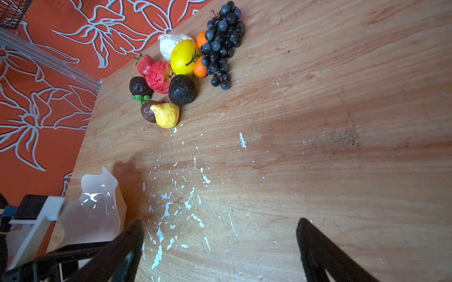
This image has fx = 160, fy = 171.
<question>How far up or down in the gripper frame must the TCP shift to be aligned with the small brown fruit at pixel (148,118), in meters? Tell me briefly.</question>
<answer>Move the gripper 0.048 m down.</answer>
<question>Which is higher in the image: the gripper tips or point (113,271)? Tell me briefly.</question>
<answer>In the image, the gripper tips appear higher than point (113,271).</answer>
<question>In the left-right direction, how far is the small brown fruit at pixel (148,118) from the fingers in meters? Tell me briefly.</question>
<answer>Roughly 0.170 m to the left.</answer>
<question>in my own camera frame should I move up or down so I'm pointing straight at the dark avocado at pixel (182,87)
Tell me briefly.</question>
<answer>Up, toward the dark avocado at pixel (182,87).</answer>
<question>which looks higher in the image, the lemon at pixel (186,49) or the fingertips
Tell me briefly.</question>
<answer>The lemon at pixel (186,49) is higher in the image.</answer>
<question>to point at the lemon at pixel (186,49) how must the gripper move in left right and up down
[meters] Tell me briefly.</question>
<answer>You'd go 0.071 m to the left and 0.090 m up.</answer>
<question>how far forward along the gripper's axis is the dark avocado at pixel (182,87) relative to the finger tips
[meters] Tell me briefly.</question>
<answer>About 0.265 m along the axis.</answer>
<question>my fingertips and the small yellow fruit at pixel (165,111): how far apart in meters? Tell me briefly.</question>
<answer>The gap is 0.287 m.</answer>
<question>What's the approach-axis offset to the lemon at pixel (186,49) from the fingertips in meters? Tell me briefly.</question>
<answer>0.331 m from the fingertips.</answer>
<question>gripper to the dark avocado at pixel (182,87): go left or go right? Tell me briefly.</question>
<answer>Left.</answer>
